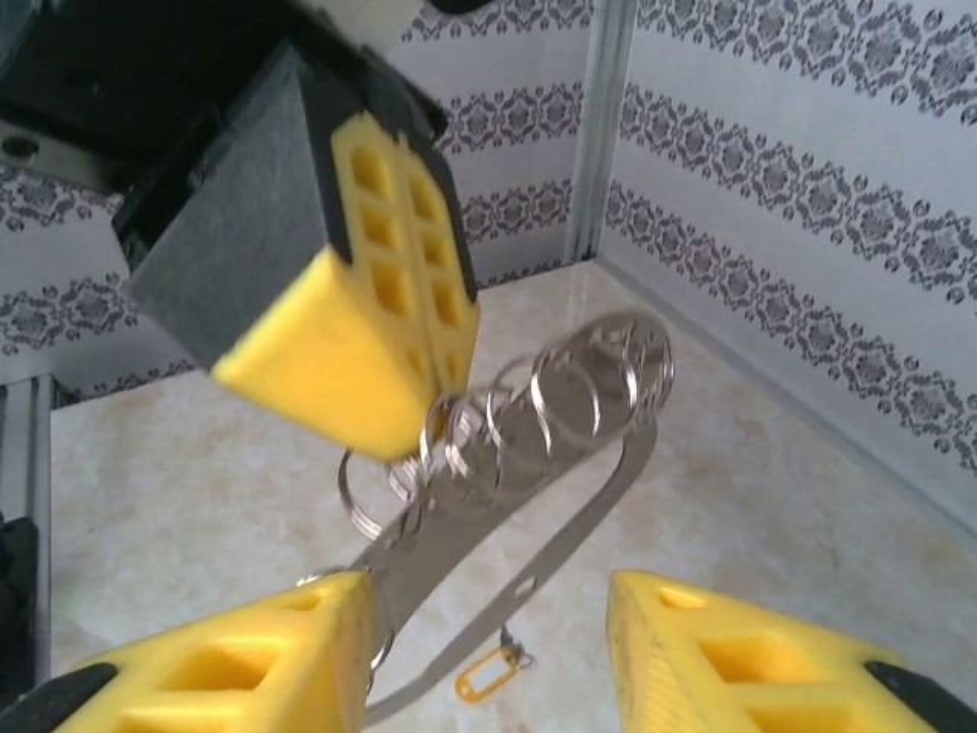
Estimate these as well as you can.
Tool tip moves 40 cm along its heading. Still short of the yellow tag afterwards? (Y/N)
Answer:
N
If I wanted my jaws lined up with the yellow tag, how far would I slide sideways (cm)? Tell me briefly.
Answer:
I'd say 0.4 cm to the right.
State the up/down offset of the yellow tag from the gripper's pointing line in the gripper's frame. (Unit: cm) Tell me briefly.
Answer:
Moving 31.2 cm down aligns it.
